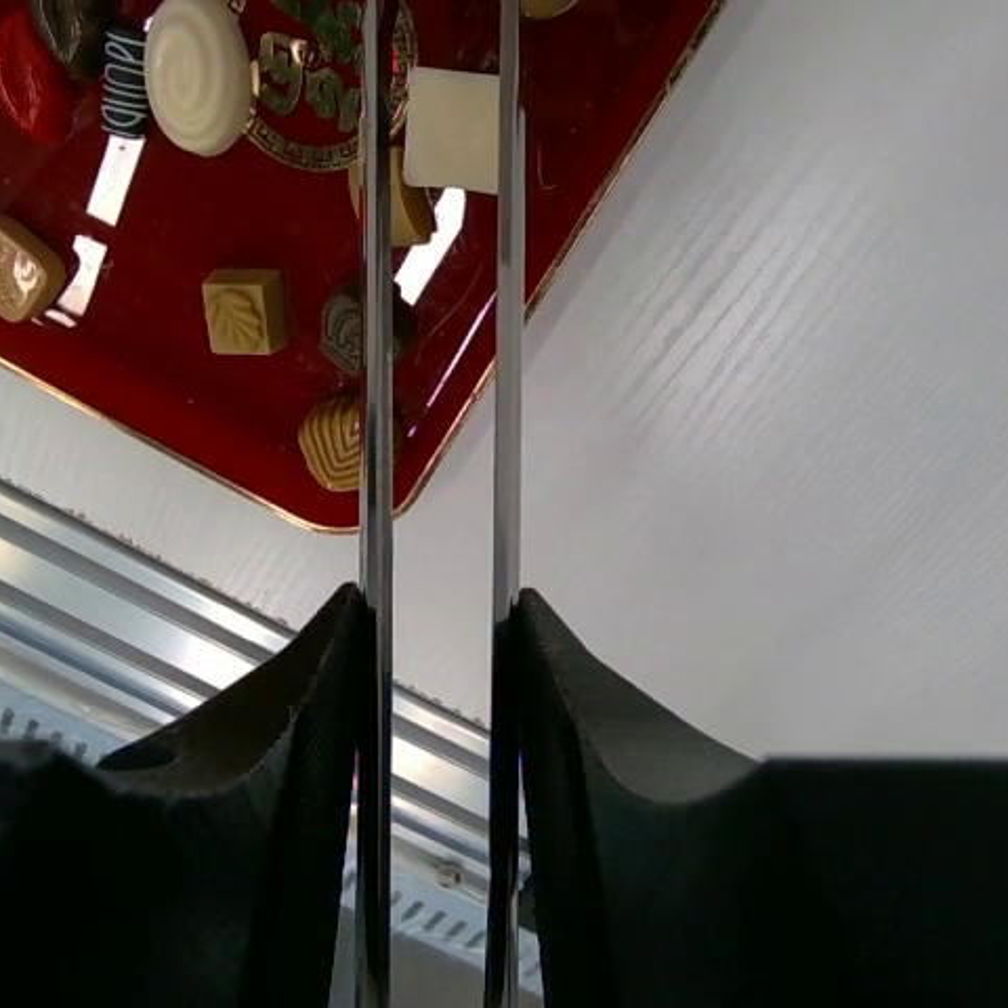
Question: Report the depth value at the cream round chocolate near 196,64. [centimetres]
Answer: ~20.7 centimetres.

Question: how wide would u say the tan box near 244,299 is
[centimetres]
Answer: ~2.2 centimetres.

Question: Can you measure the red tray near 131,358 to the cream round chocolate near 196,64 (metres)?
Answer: ~0.091 metres.

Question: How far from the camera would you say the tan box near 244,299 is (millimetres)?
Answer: ~230 millimetres.

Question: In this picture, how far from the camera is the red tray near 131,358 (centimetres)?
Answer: ~25.8 centimetres.

